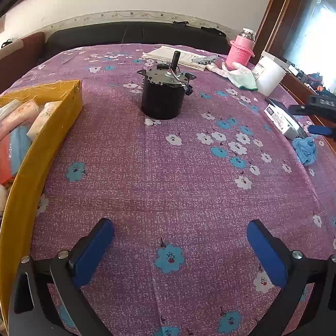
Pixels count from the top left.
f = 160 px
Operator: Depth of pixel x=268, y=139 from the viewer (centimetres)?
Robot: 22.9 cm
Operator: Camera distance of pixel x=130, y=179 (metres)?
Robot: 0.143 m
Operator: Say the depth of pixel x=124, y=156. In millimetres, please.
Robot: 158 mm
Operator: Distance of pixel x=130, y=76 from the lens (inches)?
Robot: 10.9 in
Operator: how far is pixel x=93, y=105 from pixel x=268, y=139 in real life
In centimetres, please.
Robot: 28.4 cm
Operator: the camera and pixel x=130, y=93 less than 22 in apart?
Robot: Yes
